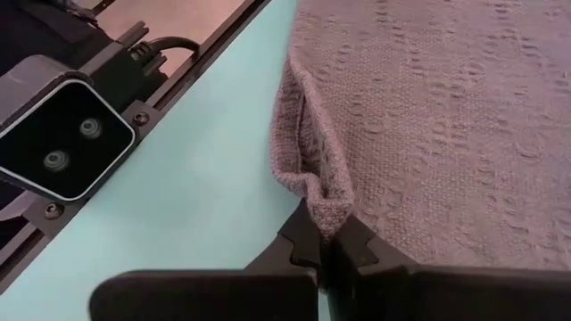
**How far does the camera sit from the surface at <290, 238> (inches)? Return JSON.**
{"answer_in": 2.8}

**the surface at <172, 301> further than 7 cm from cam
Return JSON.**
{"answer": false}

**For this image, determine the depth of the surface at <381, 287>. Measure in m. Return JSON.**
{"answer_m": 0.050}

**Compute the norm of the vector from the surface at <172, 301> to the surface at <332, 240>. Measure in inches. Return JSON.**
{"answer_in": 2.0}

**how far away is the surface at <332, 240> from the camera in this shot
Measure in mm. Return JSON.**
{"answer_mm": 77}

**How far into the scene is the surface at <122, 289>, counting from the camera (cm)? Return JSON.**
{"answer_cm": 3.4}

